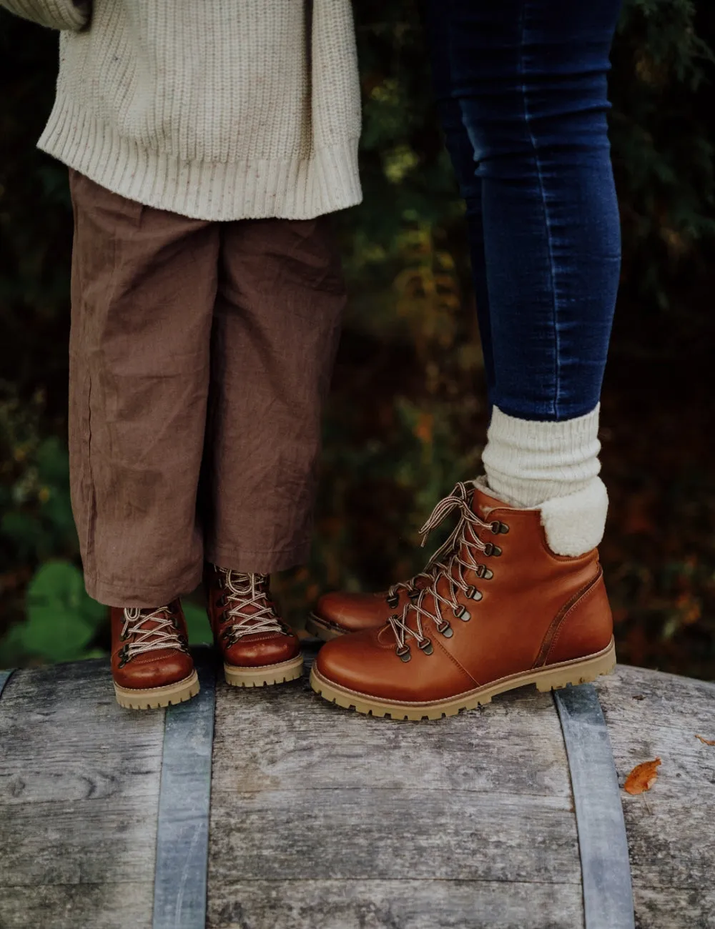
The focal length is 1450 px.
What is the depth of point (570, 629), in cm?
138.0
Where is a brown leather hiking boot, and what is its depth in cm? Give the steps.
Location: (478, 623)
Edge pixels: (319, 693), (598, 565)
Size in the image = √((598 − 319)² + (693 − 565)²) = 307 px
Real size ≈ 29.0 cm
Distance from the camera = focal length × real size ÷ size in the image = 1450 × 29.0 ÷ 307 = 137.0 cm
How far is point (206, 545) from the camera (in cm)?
147.2
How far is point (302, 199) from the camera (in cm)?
137.3
